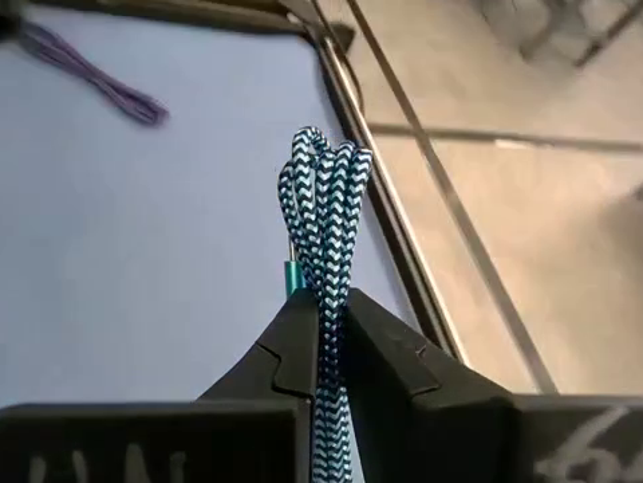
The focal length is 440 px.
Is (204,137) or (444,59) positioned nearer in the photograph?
(204,137)

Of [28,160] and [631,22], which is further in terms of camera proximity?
[631,22]

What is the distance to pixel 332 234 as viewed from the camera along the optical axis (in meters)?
0.10

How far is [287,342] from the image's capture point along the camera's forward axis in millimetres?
76

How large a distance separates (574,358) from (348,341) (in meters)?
1.91

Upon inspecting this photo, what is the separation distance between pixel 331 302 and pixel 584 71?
353.2 cm

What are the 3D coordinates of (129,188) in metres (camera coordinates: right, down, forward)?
(-0.173, -0.048, 0.384)

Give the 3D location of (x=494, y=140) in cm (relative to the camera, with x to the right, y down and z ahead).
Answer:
(84.6, -49.6, 219.4)

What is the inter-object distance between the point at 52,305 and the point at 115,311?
4.5 cm

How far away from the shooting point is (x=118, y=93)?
16.56 inches

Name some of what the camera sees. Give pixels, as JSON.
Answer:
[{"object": "teal braided folded cable", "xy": [326, 201]}]

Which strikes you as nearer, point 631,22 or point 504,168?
point 504,168

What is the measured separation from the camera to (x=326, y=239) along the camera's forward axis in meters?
0.10

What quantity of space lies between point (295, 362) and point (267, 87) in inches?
19.49

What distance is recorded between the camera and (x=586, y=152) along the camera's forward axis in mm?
2479

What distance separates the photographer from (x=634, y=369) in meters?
1.80

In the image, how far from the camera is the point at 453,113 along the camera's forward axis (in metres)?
2.17

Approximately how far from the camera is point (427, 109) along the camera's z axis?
2.10 metres
